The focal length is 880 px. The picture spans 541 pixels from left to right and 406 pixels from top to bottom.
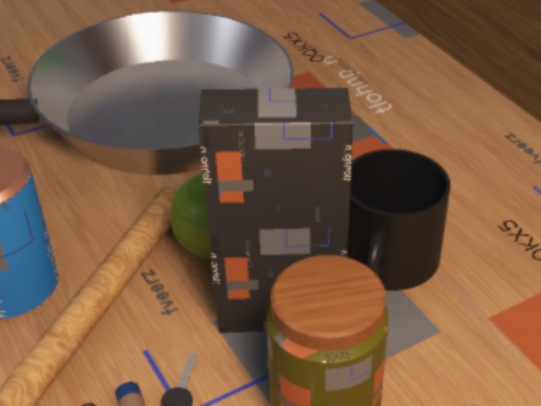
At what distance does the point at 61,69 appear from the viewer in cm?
86.6

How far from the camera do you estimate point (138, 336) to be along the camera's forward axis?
638 millimetres

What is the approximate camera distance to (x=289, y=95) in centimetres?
54.3

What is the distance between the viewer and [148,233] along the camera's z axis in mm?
690

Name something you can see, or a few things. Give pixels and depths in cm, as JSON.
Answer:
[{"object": "box", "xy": [272, 189], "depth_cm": 55.2}, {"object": "jar", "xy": [327, 352], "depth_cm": 49.6}]

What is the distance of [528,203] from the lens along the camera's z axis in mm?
740

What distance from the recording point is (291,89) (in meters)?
0.548

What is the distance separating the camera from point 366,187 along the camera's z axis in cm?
69.4

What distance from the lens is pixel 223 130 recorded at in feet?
1.716
